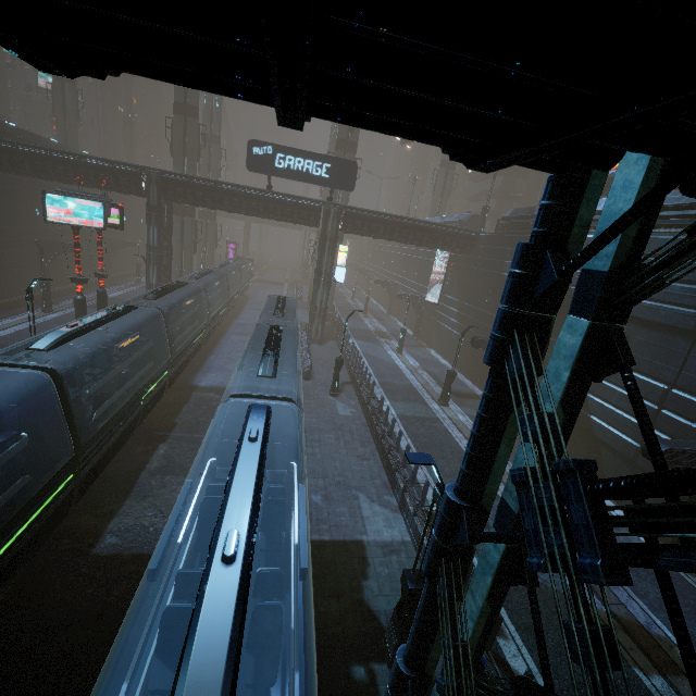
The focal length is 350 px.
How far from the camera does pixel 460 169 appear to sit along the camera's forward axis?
73.2m

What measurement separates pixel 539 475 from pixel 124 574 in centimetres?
1256

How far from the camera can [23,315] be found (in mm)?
26625

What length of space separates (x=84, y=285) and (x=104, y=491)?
34781 mm

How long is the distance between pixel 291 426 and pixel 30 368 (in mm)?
7482

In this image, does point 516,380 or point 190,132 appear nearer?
point 516,380

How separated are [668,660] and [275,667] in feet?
38.1

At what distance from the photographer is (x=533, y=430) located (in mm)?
3119

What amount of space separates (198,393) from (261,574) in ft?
59.8

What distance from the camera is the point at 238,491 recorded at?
575 cm

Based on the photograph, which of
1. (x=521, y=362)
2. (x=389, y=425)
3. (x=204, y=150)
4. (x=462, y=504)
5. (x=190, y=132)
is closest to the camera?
(x=521, y=362)

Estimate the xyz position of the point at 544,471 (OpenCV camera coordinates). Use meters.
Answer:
(1.70, 1.07, 3.02)

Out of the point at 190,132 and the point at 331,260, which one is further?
the point at 190,132

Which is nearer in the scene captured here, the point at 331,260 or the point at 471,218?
the point at 331,260

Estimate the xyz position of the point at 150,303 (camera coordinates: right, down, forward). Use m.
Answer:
(-11.46, -2.56, 20.20)

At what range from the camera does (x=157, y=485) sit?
1401 centimetres

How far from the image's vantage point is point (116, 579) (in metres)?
10.3

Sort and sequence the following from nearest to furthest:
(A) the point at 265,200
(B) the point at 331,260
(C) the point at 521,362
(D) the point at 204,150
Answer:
(C) the point at 521,362, (A) the point at 265,200, (B) the point at 331,260, (D) the point at 204,150

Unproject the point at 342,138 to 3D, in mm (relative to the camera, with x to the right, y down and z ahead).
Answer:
(-607, -21261, 35344)

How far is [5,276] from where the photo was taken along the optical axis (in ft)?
97.5

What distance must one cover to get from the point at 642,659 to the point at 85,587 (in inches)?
614

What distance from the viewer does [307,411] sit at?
19641 millimetres

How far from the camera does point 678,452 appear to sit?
11172 millimetres
